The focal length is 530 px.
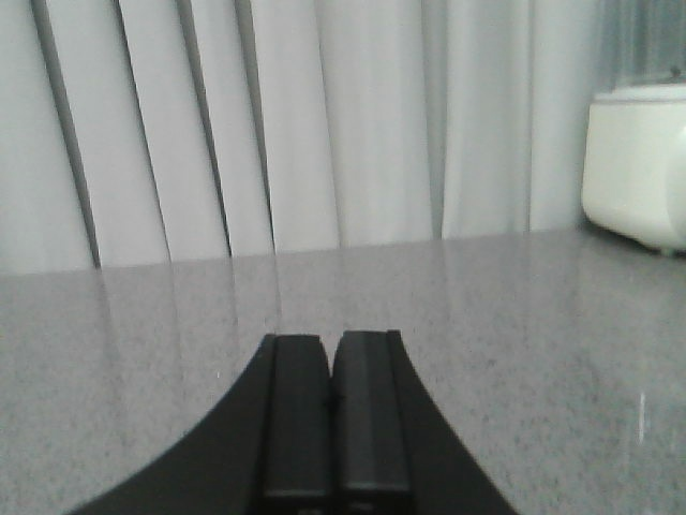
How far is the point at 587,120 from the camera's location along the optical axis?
2.301ft

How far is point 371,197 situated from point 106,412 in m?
0.453

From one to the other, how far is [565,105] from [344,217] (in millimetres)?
327

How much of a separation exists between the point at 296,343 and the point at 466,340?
37.1 centimetres

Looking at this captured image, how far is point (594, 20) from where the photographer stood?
2.200 feet

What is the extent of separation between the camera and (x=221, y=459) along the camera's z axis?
7.1 cm

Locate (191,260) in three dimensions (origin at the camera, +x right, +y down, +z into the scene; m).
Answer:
(-0.193, 0.030, 0.731)

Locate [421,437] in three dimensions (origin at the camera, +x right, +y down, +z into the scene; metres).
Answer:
(0.013, 0.030, 0.079)

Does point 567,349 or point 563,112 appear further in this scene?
point 563,112

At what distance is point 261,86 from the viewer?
26.49 inches

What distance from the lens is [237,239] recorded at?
2.390ft

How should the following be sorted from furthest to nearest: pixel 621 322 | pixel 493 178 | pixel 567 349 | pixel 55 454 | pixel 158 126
1. pixel 493 178
2. pixel 158 126
3. pixel 621 322
4. pixel 567 349
5. pixel 55 454

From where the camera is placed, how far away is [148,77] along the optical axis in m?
0.661

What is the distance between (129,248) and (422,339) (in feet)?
1.470

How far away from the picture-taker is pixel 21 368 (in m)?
0.465

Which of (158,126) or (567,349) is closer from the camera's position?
(567,349)

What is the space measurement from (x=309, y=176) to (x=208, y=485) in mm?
658

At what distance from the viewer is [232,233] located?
0.725 metres

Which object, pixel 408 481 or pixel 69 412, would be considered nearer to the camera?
pixel 408 481

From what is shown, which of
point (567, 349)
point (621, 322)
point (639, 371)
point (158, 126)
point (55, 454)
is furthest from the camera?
point (158, 126)

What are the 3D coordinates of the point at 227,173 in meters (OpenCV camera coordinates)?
(-0.138, -0.086, 0.701)

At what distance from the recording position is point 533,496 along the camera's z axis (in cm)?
28.2

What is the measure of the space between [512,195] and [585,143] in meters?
0.113
